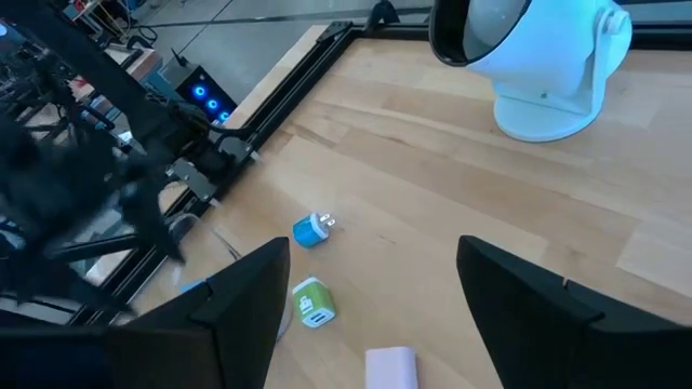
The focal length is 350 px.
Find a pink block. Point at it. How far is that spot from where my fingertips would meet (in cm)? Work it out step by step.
Where the fingertips would meet: at (378, 252), depth: about 10.9 cm
Pink block: at (390, 362), depth: about 29.5 cm
Ahead = object depth - fingertip depth = 29.5 - 10.9 = 18.6 cm
Right of the fingertips: about 2.8 cm
Down from the fingertips: about 12.5 cm
Total distance = sqrt(ahead^2 + right^2 + down^2) = sqrt(18.6^2 + 2.8^2 + 12.5^2) = 22.6 cm
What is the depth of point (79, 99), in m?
1.50
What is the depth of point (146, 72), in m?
1.59
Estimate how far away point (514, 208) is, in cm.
34.2
